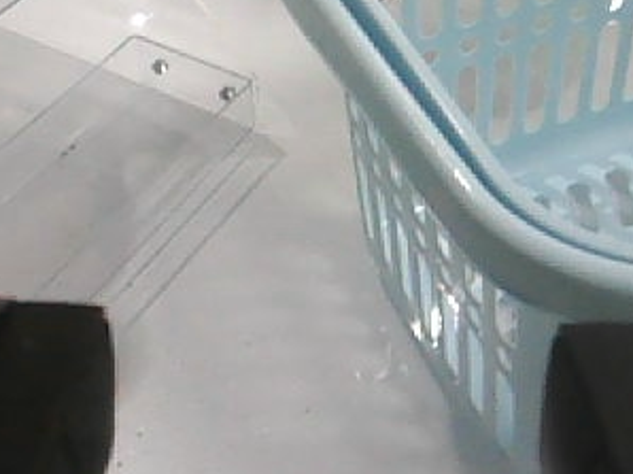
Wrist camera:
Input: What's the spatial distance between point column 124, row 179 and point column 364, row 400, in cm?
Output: 17.6 centimeters
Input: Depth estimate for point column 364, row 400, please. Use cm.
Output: 44.0 centimeters
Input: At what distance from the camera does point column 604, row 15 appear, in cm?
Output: 46.4 centimeters
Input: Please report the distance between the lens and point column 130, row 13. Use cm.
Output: 62.2 centimeters
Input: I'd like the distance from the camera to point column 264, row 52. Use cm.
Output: 59.4 centimeters
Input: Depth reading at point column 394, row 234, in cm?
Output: 41.7 centimeters
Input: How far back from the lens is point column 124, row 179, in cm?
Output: 52.9 centimeters
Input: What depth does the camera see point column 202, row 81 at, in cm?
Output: 57.4 centimeters
